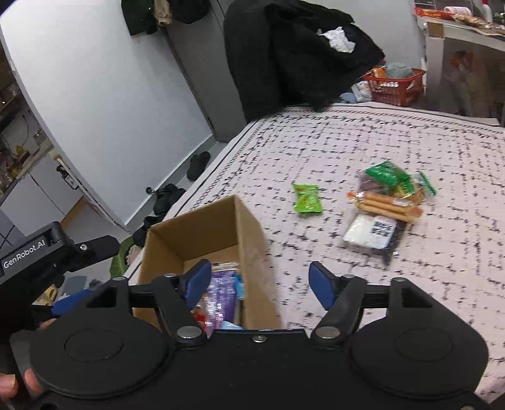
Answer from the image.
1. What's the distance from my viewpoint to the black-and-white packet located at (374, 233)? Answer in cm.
26.1 centimetres
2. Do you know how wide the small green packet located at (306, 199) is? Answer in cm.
3.8 centimetres
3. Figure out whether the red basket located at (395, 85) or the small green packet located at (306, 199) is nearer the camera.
the small green packet
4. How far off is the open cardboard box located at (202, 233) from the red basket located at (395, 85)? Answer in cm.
53.9 centimetres
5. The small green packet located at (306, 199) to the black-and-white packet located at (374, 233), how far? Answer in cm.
12.3 centimetres
